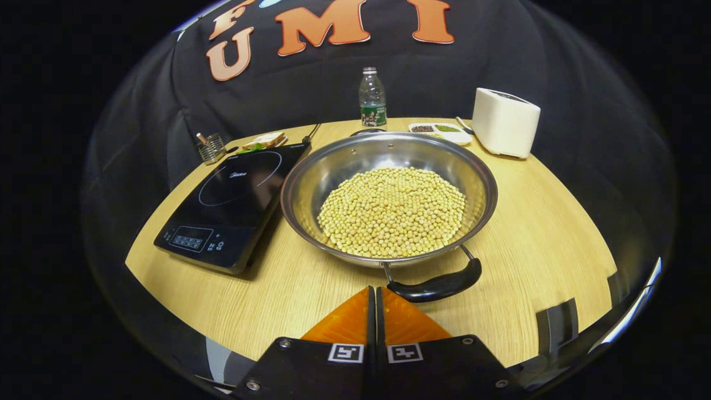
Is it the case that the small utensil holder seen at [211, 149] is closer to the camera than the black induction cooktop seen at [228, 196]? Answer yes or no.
No

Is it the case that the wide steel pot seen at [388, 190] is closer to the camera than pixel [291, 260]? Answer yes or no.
No

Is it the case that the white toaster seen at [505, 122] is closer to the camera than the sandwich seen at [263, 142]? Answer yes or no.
Yes

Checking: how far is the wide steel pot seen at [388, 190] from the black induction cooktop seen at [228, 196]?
~25.0 cm

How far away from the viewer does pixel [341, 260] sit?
~20.9 cm

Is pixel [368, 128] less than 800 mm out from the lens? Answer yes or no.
Yes

